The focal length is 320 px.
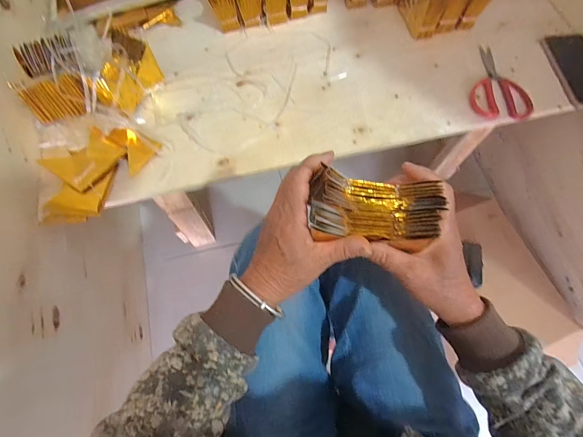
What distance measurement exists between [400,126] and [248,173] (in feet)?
0.856

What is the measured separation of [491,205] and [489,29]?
1.332 feet

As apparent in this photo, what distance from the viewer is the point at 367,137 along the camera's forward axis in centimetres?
51.4

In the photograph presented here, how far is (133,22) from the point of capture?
23.75 inches

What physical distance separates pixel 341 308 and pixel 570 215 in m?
0.653

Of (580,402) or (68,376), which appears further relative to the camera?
(68,376)

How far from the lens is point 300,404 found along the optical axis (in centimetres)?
37.2

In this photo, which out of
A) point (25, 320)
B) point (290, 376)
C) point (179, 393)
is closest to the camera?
point (179, 393)

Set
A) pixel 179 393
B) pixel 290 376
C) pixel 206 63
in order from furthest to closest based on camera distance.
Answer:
1. pixel 206 63
2. pixel 290 376
3. pixel 179 393

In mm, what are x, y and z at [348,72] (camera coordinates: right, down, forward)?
(102, -261, 565)

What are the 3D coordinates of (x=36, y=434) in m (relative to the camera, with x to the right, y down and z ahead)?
(-0.317, 0.269, 0.393)

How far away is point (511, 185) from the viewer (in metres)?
0.865

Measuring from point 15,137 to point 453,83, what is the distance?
701 mm

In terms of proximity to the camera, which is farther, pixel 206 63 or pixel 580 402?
pixel 206 63

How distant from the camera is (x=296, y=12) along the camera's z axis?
60.8 cm

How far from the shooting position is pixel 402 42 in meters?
0.592

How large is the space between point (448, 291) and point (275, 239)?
15.9 cm

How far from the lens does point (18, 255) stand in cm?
41.7

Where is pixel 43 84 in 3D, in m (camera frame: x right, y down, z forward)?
(-0.364, -0.196, 0.463)

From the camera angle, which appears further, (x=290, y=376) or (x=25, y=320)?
(x=25, y=320)

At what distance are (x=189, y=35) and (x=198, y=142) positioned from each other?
246 millimetres

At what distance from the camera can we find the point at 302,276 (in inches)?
11.22

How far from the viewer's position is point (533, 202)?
0.804 meters
